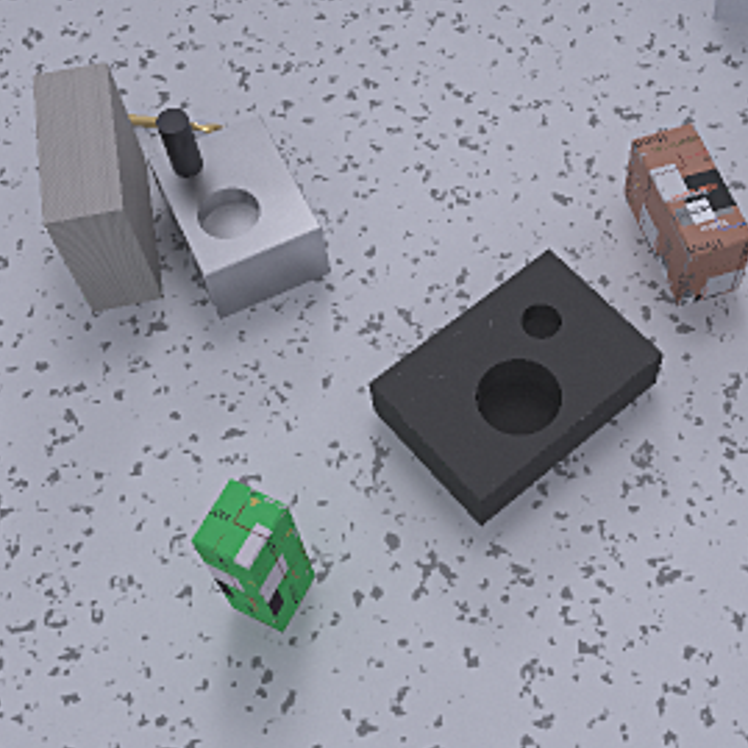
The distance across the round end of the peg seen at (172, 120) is 1.2 cm.
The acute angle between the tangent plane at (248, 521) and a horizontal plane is 0°.
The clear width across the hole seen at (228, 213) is 2.4 cm.
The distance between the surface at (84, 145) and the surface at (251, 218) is 6.6 cm.
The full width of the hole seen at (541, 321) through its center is 1.5 cm.
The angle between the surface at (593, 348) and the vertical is 90°.
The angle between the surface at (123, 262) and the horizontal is 90°.
